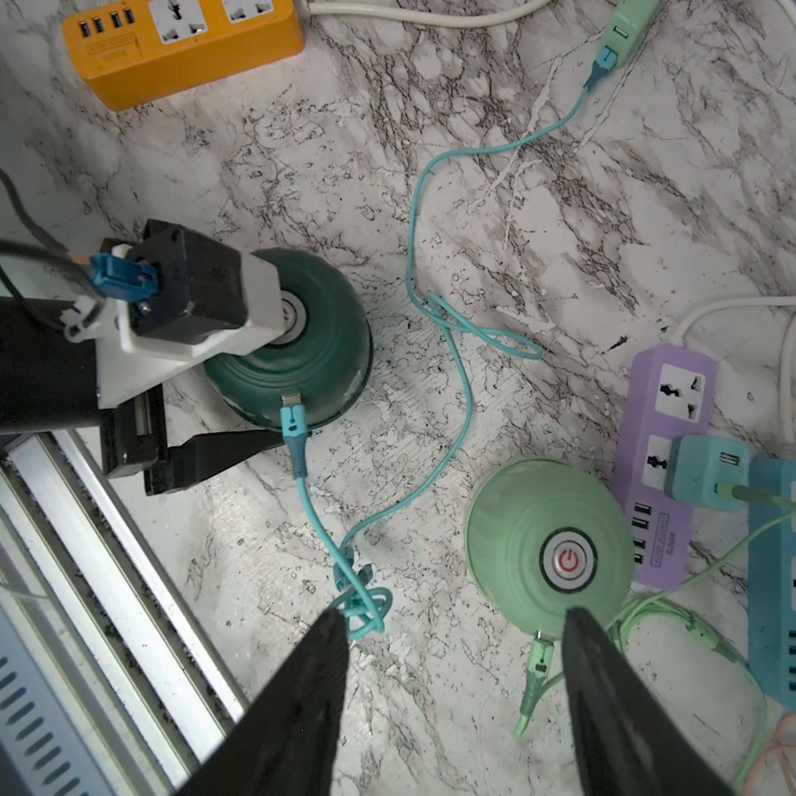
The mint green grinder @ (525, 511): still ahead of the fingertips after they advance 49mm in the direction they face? Yes.
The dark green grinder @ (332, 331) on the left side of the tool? Yes.
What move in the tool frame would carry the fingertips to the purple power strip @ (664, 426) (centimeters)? 14.7cm right / 7.9cm down / 21.3cm forward.
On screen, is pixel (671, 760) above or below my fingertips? Below.
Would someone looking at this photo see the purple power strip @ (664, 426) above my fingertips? Yes.
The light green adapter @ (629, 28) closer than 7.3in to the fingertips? No.
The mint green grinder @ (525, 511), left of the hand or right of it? Right.
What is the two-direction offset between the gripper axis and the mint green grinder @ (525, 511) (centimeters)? 3.2cm right / 6.3cm down.
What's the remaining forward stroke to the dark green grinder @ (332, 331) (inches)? Approximately 5.9in.
